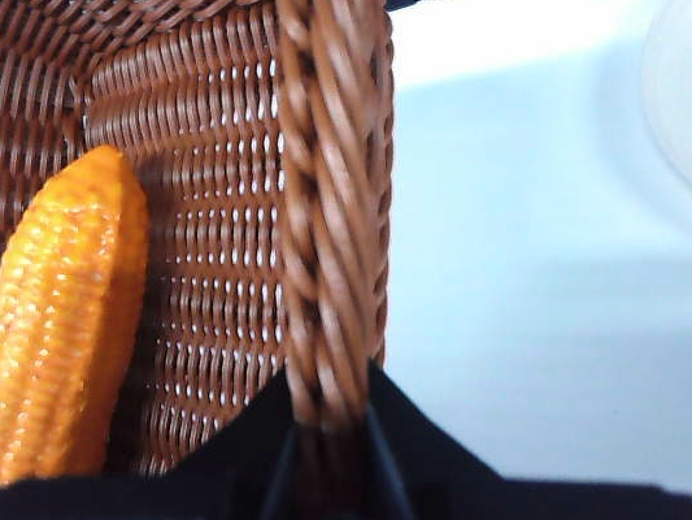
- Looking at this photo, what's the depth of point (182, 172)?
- Approx. 20.9 centimetres.
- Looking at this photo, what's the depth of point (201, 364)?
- Approx. 19.9 centimetres.
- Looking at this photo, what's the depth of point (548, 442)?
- Approx. 27.5 centimetres.
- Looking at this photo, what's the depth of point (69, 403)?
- Approx. 18.6 centimetres.
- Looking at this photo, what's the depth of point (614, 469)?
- Approx. 25.9 centimetres.
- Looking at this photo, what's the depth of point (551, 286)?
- Approx. 30.4 centimetres.
